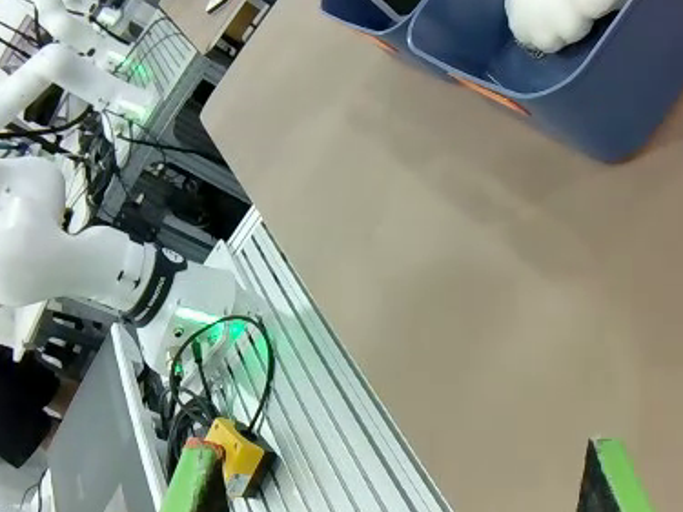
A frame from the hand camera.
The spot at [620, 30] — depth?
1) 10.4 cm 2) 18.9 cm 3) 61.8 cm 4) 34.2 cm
4) 34.2 cm
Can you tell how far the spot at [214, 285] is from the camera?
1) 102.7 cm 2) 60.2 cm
1) 102.7 cm
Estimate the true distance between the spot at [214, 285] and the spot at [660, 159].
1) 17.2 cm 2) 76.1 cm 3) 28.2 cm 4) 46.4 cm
2) 76.1 cm
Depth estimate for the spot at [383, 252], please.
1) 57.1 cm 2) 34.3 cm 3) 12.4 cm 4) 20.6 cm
1) 57.1 cm
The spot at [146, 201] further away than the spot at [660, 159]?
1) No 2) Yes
2) Yes
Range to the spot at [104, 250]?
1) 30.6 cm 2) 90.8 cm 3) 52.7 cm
2) 90.8 cm
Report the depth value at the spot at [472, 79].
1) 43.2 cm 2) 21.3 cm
1) 43.2 cm
